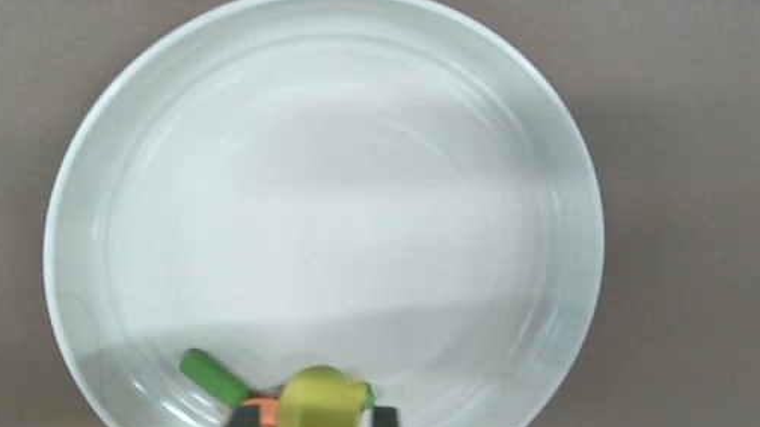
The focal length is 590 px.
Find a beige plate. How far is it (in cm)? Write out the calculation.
Pixel: (323, 94)
Endpoints: (45, 222), (604, 234)
Span in the image = √((604 - 45)² + (234 - 222)²) = 559 px
Actual span ≈ 19.4 cm
Depth = focal length · actual span / span in the image = 590 · 19.4 / 559 = 20.5 cm
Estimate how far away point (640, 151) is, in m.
0.235
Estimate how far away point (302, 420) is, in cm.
22.9
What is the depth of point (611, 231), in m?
0.243
